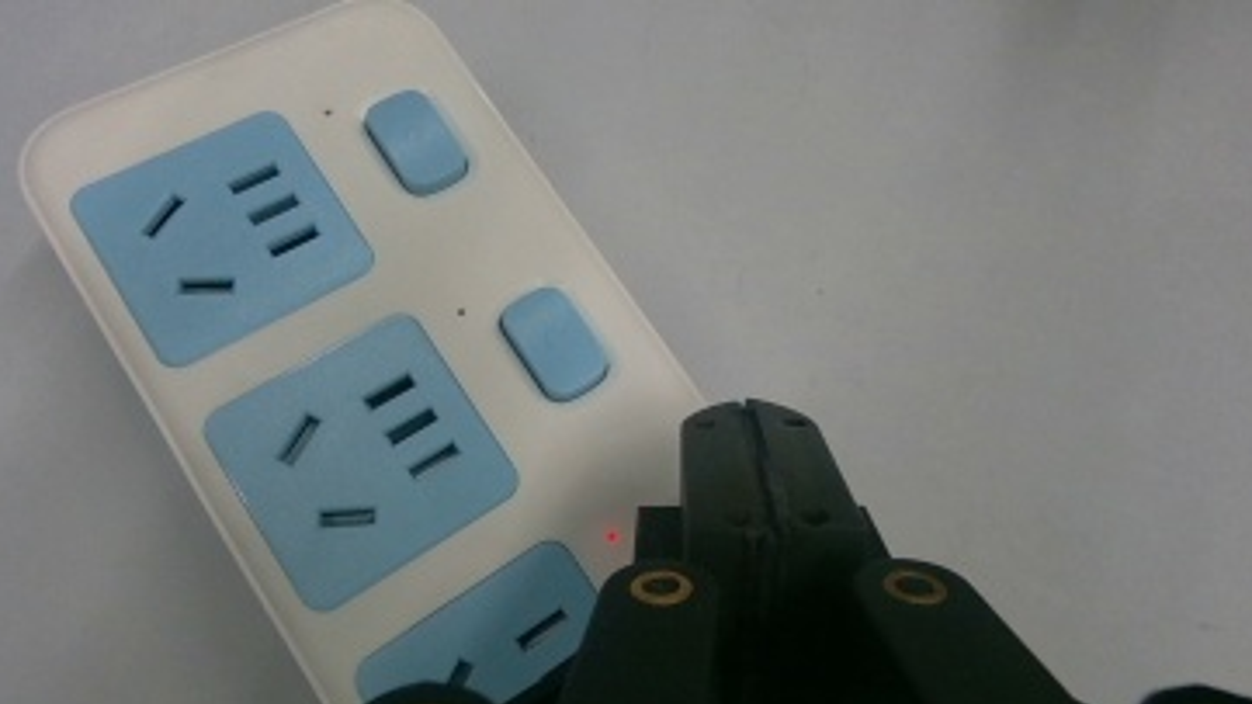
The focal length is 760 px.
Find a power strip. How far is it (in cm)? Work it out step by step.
Position in the image: (410, 379)
Endpoints: (184, 467), (578, 227)
Span in pixels = √((578 − 184)² + (467 − 227)²) = 461 px
True span ≈ 7.0 cm
Depth = focal length × true span / span in pixels = 760 × 7.0 / 461 = 11.5 cm
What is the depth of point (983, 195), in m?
0.178
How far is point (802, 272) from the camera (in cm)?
16.5
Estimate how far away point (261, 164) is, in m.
0.121
